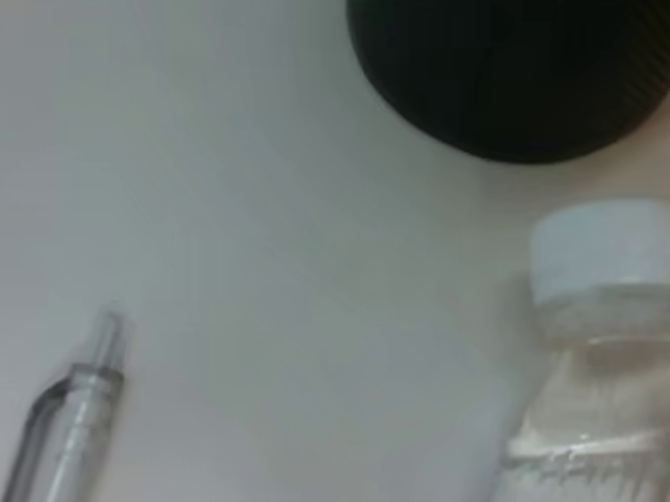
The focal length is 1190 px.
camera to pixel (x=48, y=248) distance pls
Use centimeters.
25.3

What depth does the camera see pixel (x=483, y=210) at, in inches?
10.1

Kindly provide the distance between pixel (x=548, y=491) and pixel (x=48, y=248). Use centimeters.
11.4

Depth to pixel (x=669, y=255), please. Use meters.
0.214

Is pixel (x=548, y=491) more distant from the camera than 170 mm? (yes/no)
Yes

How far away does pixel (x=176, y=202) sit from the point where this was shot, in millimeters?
257

